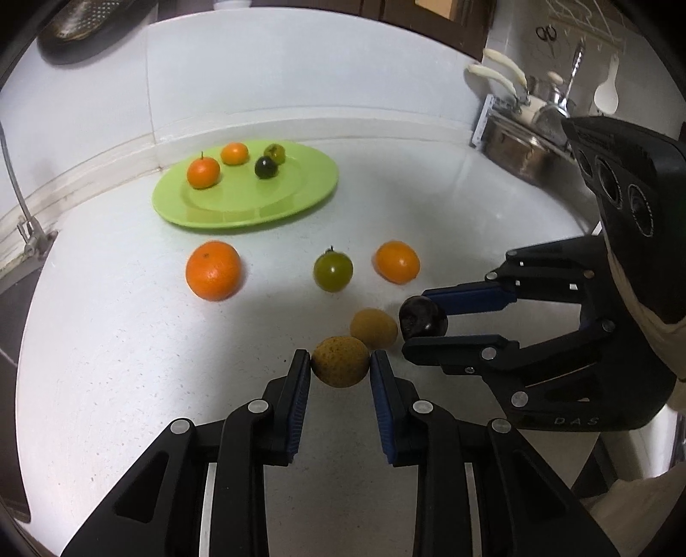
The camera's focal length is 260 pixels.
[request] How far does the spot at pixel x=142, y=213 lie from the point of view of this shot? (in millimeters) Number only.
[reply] 232
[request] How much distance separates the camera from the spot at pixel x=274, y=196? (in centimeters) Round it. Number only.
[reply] 26
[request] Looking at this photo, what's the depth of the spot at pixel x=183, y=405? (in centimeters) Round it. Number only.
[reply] 12
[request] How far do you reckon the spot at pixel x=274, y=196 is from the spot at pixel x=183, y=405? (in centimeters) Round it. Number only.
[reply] 22
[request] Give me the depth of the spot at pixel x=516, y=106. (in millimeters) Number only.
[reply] 409
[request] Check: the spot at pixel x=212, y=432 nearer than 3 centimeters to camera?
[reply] No.
